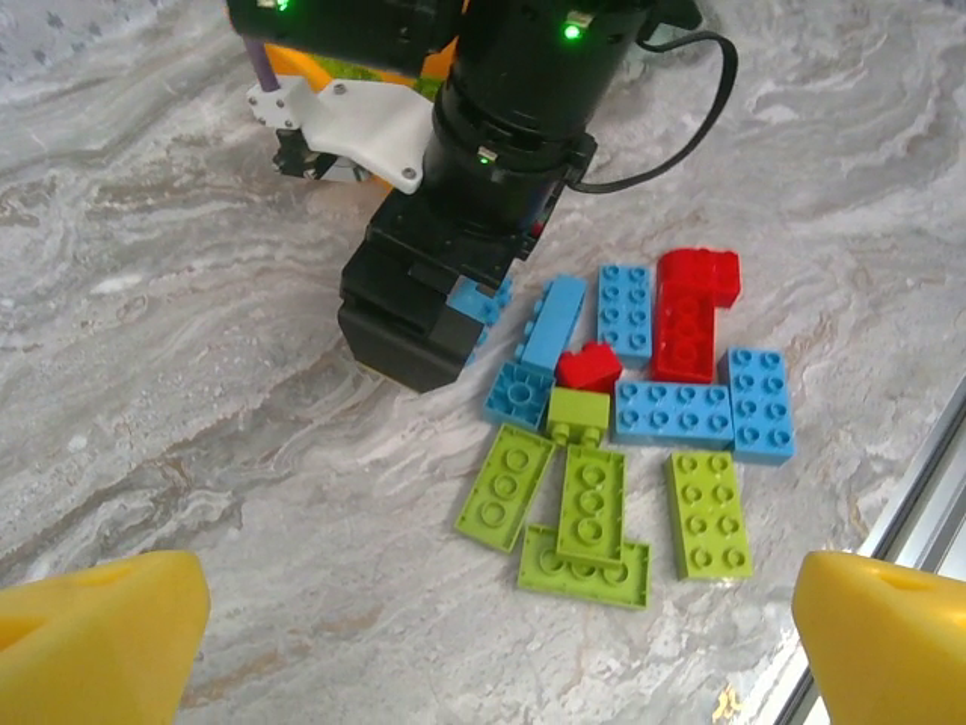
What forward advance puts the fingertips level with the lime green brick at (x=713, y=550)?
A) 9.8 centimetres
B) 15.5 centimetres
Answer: B
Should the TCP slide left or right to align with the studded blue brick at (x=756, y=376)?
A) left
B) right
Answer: B
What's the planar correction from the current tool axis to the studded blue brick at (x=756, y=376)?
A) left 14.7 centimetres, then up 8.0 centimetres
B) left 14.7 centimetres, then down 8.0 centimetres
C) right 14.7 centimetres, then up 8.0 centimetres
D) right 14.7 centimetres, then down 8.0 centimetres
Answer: D
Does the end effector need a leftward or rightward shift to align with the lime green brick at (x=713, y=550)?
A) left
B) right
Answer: B
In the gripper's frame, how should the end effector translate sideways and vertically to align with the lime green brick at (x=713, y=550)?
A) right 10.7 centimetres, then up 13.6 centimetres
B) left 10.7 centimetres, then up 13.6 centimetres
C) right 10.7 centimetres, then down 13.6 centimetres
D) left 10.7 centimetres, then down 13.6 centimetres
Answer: C
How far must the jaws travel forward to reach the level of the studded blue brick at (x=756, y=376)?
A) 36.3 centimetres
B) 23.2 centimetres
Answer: B
